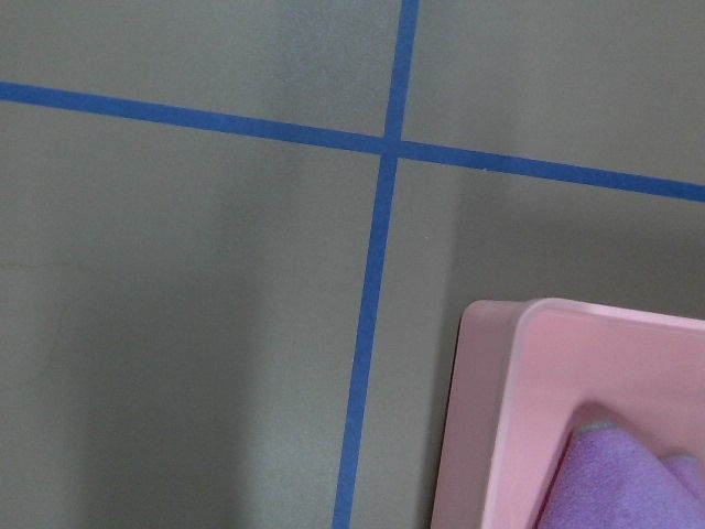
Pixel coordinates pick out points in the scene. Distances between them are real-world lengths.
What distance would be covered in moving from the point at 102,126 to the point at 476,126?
211 mm

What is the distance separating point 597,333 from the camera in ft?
0.990

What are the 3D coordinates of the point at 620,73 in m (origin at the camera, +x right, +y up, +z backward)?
(0.159, 0.113, -0.303)

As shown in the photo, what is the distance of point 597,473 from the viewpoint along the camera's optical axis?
274mm

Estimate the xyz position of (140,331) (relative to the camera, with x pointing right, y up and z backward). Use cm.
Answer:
(-11.9, -3.8, -28.5)

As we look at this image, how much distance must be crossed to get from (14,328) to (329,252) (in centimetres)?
17.9

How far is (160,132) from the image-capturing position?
0.284 m

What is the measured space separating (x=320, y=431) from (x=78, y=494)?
13.9 cm

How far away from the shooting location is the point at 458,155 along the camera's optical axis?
0.972ft

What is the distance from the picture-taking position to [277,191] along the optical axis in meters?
0.289

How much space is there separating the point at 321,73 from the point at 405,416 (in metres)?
0.203

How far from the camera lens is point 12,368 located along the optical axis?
0.919ft

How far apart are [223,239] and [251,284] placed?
0.030 meters

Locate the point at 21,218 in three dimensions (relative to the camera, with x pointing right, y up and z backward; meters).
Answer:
(-0.183, 0.024, -0.279)

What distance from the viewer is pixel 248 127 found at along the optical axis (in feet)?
0.943

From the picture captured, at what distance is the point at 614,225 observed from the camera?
0.997 feet

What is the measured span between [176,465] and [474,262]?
0.206 m

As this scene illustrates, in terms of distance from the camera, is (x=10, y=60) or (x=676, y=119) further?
(x=676, y=119)

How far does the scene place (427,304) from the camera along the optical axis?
29.7cm
